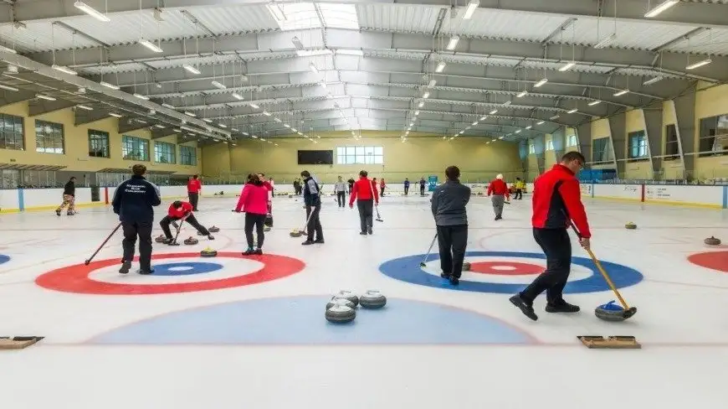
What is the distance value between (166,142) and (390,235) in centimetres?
4038

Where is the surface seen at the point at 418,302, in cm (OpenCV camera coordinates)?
(57, 103, 497)

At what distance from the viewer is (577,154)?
4.49 metres

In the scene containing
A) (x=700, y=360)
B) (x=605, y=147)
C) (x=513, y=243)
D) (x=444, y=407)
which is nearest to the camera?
(x=444, y=407)

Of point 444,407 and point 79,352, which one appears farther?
point 79,352

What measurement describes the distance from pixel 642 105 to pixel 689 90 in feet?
11.5

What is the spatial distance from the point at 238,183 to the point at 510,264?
138 feet

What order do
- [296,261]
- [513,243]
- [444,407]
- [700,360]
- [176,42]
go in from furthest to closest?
[176,42] > [513,243] > [296,261] > [700,360] > [444,407]

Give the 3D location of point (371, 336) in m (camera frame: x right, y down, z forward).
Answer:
(0.06, 1.08, 3.90)

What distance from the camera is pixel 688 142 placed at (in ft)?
85.7

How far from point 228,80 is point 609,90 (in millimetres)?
22482

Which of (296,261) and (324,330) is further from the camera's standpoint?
(296,261)

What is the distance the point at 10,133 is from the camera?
86.4 ft

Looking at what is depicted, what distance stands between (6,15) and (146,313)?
1472 cm

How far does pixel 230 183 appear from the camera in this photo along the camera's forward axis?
151ft

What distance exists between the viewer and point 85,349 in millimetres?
3654

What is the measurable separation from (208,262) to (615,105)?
32793mm

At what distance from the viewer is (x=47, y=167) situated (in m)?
28.3

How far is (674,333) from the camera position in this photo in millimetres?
3928

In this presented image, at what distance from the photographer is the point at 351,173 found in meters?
51.9

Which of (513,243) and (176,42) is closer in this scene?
(513,243)

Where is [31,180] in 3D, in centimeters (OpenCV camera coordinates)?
(-1910, -137, 2722)

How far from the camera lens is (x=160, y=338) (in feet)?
12.8
